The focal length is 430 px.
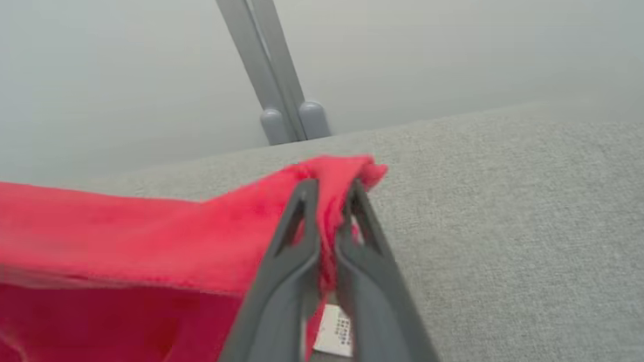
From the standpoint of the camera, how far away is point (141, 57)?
2.150 ft

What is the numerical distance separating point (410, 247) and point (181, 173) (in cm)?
25.2

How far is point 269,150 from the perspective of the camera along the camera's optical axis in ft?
1.425

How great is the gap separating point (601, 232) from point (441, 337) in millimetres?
119

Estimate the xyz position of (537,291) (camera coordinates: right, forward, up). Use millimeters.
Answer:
(119, 245, -61)

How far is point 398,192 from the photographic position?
1.064ft

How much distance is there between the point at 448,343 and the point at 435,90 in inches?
19.41

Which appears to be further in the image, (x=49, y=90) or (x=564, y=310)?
(x=49, y=90)

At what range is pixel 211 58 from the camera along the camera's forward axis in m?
0.649

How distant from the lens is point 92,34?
63.2 centimetres

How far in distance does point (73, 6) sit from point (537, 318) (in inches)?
27.15

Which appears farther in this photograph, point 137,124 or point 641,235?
point 137,124

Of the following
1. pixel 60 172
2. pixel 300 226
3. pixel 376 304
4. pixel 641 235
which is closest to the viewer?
pixel 376 304

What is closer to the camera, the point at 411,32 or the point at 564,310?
the point at 564,310

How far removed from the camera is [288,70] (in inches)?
25.85

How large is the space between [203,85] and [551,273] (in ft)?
1.897

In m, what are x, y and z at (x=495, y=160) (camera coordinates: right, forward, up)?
(0.130, 0.328, 0.016)

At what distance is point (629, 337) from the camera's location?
218 millimetres

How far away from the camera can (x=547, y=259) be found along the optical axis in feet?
0.845

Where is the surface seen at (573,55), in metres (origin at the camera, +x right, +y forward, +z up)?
(0.355, 0.603, 0.178)

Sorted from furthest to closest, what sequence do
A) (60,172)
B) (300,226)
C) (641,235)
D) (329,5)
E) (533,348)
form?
(60,172), (329,5), (641,235), (533,348), (300,226)

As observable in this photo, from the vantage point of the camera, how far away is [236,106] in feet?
2.331

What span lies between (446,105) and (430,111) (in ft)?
0.084
